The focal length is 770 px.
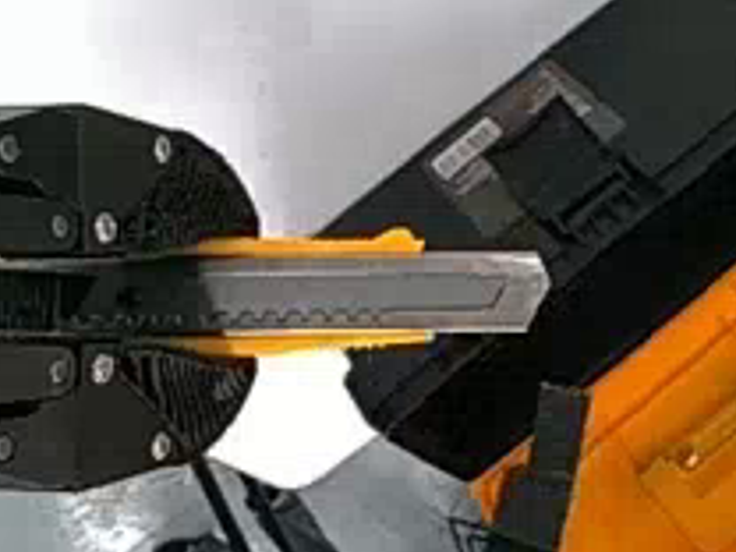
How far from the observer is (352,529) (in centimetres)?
309.7

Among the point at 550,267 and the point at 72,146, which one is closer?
the point at 72,146

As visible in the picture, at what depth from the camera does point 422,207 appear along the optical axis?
1.586 feet

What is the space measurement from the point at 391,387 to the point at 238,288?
9.55 inches

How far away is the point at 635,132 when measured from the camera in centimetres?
43.7

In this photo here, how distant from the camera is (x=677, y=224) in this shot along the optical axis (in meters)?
0.575

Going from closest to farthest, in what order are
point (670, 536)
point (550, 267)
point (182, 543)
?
point (550, 267) < point (670, 536) < point (182, 543)

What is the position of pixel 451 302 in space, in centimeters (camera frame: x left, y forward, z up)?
(-2.2, 20.0, -0.7)

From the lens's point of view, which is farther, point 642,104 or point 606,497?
point 606,497

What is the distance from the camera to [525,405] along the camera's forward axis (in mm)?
578

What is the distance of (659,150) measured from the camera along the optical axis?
0.424 meters

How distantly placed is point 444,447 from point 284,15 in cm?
30.7

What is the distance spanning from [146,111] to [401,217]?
162mm

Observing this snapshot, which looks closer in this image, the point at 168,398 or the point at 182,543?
the point at 168,398

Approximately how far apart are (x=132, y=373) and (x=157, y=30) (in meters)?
0.259

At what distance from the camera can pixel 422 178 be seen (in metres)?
0.494

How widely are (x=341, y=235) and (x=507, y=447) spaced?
20.4 centimetres

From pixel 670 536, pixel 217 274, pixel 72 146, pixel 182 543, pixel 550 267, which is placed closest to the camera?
pixel 72 146

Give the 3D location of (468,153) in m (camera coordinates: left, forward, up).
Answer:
(-0.065, 0.485, 0.077)

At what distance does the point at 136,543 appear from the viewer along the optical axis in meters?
2.247

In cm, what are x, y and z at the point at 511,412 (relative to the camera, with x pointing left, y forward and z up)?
(-11.1, 57.8, -10.5)

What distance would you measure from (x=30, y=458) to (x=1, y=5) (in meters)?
0.256

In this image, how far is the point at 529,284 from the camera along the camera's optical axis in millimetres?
200
